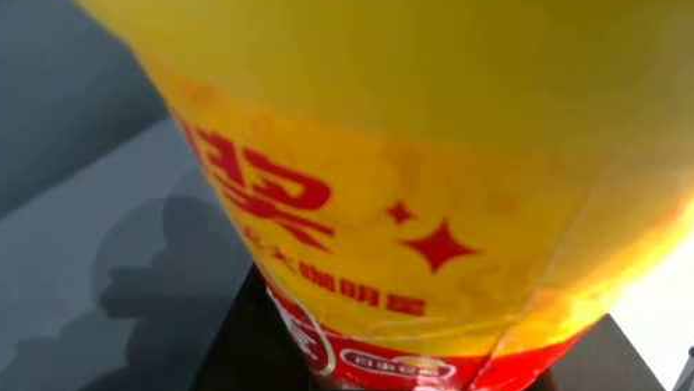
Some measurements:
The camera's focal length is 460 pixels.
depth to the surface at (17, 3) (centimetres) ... 28
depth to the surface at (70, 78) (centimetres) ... 26
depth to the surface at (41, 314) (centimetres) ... 19
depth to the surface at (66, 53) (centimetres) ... 27
